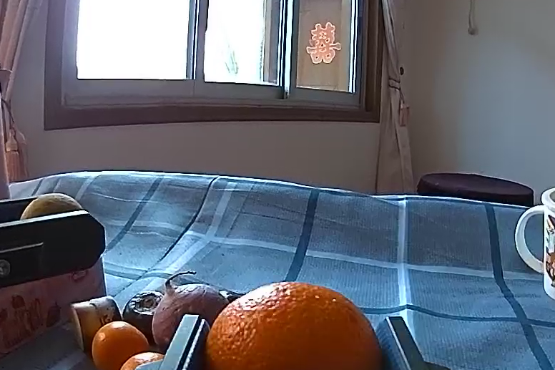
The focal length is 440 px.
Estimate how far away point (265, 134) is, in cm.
185.1
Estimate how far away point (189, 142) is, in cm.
157.2
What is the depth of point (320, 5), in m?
2.133
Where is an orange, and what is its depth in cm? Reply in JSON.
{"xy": [290, 353], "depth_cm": 9.5}
